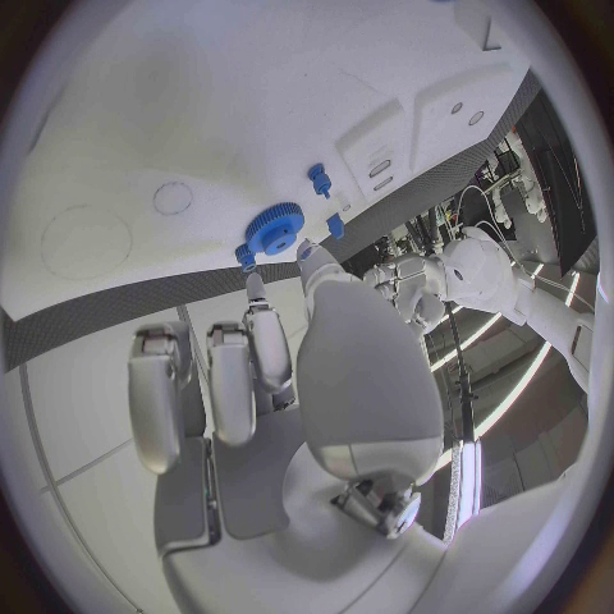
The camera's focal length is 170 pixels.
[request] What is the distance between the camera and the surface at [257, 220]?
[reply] 15 cm
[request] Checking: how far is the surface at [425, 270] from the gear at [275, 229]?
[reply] 22 cm
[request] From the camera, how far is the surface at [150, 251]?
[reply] 10 cm
